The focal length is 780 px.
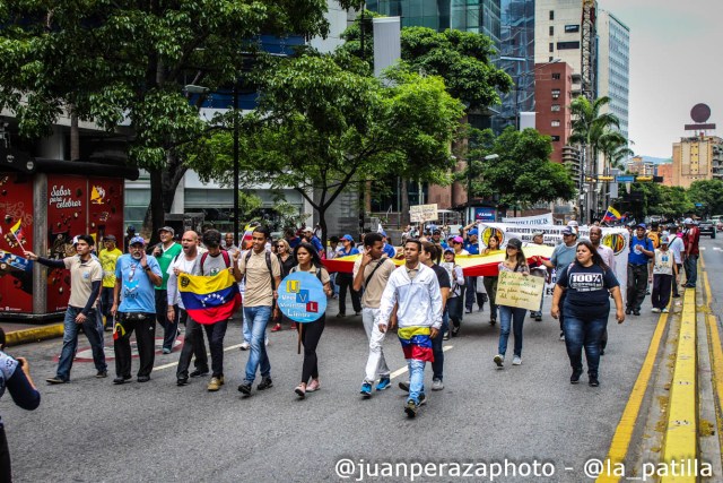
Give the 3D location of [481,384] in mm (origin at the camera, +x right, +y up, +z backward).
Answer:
(1439, -1703, -9281)

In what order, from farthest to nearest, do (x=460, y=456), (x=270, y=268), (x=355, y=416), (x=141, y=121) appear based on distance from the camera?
(x=141, y=121) > (x=270, y=268) > (x=355, y=416) > (x=460, y=456)

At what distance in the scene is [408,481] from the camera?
5.84 metres

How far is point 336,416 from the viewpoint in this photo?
25.2 ft

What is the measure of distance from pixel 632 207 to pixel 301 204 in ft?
70.0

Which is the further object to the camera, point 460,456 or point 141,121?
point 141,121

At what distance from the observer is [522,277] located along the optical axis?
1036cm

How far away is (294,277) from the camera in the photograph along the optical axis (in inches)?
347

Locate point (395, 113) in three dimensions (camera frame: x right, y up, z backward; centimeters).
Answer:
(104, 387, -2352)

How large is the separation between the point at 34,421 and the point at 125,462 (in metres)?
1.89

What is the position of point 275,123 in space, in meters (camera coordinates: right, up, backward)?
(-2.11, 2.87, -18.97)

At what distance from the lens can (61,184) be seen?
14.4 metres

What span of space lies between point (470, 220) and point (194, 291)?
124 feet

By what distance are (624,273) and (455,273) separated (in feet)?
15.1

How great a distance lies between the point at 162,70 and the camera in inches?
717

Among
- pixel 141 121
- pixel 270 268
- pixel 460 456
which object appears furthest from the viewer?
pixel 141 121

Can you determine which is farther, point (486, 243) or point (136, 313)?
point (486, 243)

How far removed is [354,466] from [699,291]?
18633 millimetres

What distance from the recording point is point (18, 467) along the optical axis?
6.23 meters

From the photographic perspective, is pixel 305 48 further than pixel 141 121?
Yes

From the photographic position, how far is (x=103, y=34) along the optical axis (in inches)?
615

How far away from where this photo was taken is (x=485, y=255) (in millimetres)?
15156

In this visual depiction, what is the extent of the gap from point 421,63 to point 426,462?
47.6 metres
